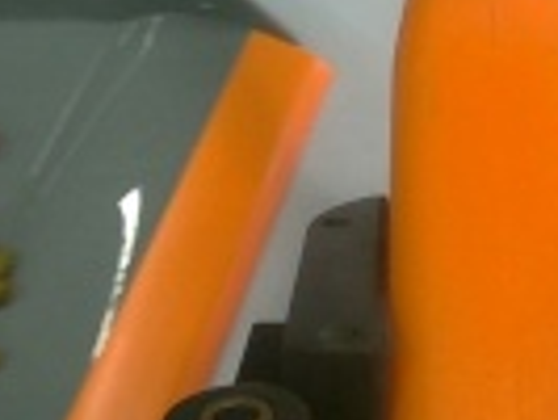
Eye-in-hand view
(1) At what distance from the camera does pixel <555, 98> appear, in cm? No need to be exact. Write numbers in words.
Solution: Ten centimetres
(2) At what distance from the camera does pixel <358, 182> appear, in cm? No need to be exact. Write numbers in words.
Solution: Seventeen centimetres
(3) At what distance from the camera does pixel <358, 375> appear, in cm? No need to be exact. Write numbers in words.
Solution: Eight centimetres
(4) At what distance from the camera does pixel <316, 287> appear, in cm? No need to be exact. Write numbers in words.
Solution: Nine centimetres
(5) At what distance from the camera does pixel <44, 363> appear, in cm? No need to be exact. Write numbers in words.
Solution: Fifteen centimetres
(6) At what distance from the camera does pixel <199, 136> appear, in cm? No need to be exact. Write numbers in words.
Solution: Seventeen centimetres
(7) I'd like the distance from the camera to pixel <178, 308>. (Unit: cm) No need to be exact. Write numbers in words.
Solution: Fifteen centimetres
